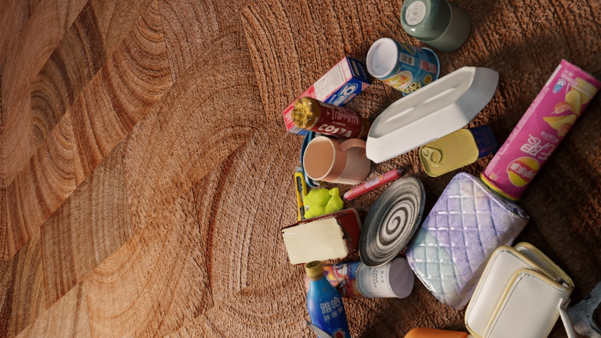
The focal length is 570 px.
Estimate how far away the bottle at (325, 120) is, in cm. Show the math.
Edges: (292, 109), (368, 131)
Real size across the line of sight ≈ 14.6 cm
Size in pixels = √((368 - 292)² + (131 - 109)²) = 79 px
Depth = focal length × real size / size in pixels = 570 × 14.6 / 79 = 105.3 cm
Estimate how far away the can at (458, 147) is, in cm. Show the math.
Edges: (421, 164), (494, 135)
Real size across the line of sight ≈ 12.6 cm
Size in pixels = √((494 - 421)² + (164 - 135)²) = 79 px
Depth = focal length × real size / size in pixels = 570 × 12.6 / 79 = 90.9 cm
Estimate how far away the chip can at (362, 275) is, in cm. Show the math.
Edges: (330, 284), (414, 275)
Real size across the line of sight ≈ 15.6 cm
Size in pixels = √((414 - 330)² + (284 - 275)²) = 84 px
Depth = focal length × real size / size in pixels = 570 × 15.6 / 84 = 105.9 cm
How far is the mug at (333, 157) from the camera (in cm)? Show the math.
Edges: (303, 161), (371, 161)
Real size across the line of sight ≈ 12.9 cm
Size in pixels = 371 - 303 = 68 px
Depth = focal length × real size / size in pixels = 570 × 12.9 / 68 = 108.1 cm
